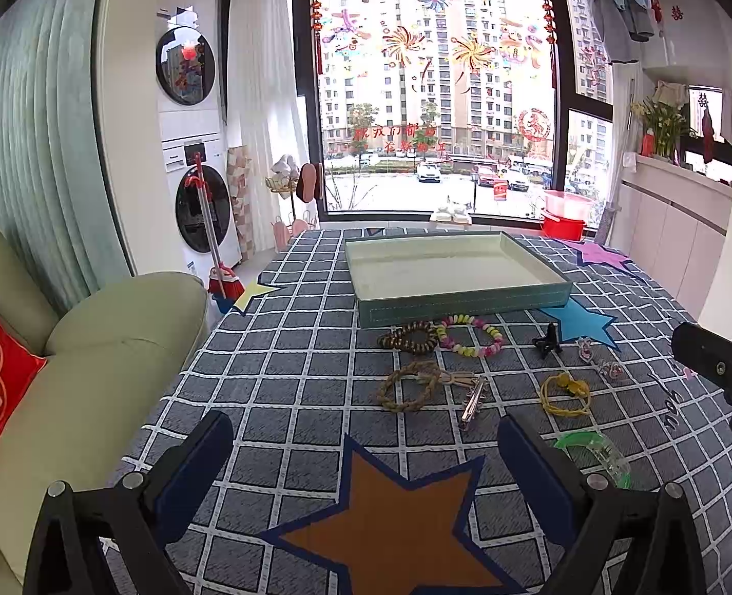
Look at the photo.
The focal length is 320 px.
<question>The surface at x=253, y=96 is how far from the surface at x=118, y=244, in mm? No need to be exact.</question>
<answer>1568 mm</answer>
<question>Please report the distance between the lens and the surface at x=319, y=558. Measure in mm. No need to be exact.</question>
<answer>138 mm</answer>
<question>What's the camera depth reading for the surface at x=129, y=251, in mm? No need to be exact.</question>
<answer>775 mm</answer>
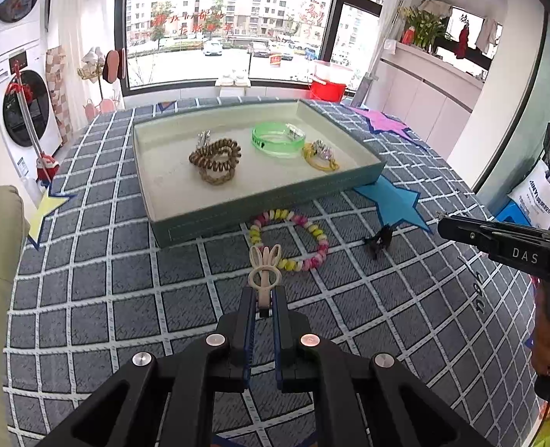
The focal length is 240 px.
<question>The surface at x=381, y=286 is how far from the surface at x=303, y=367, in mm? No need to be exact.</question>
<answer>159 mm</answer>
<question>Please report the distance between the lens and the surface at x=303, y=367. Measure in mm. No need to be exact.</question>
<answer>67 mm</answer>
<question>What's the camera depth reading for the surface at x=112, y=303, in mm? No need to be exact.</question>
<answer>148 mm</answer>
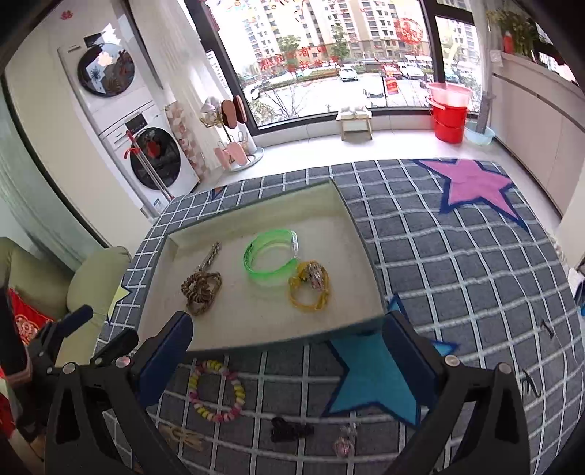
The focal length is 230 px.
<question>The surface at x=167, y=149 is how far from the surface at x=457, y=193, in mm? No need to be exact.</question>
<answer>1825 mm</answer>
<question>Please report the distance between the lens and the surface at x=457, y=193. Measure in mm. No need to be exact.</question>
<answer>261 mm</answer>
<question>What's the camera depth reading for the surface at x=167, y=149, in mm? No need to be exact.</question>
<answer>1454 mm</answer>
